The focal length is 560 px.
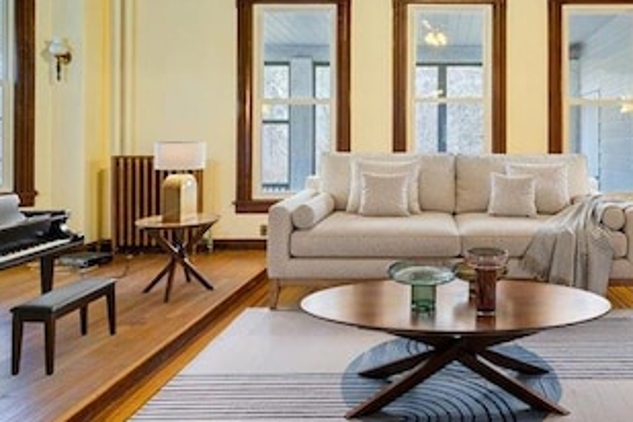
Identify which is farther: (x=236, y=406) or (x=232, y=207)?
(x=232, y=207)

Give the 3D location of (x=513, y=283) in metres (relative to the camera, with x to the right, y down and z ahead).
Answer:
(1.04, 0.38, 2.88)

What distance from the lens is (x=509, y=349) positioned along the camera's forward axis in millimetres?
2989

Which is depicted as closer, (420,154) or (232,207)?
(420,154)

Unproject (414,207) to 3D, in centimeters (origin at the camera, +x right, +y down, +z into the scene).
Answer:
(80, -3, 445)

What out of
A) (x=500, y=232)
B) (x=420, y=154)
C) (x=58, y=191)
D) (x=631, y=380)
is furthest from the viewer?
(x=58, y=191)

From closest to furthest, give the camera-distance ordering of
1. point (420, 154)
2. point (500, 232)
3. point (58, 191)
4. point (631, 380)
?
point (631, 380), point (500, 232), point (420, 154), point (58, 191)

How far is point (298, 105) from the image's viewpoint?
562cm

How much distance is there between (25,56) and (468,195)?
13.1 ft

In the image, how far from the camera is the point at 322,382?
2869mm

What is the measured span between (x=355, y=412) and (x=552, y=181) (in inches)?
103

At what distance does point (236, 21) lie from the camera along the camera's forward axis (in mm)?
5465

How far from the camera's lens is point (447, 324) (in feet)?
7.61

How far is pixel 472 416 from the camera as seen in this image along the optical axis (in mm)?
2364

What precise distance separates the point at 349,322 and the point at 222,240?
354cm

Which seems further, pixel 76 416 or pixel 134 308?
pixel 134 308

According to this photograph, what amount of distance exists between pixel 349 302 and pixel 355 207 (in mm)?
1836

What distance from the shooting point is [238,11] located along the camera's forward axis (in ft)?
17.8

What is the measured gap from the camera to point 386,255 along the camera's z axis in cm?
386

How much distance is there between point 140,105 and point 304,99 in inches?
60.1

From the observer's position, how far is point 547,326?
2.17m

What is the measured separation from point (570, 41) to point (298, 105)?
2827 millimetres

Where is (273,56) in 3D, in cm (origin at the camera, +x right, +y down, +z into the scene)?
(-42, -168, 612)
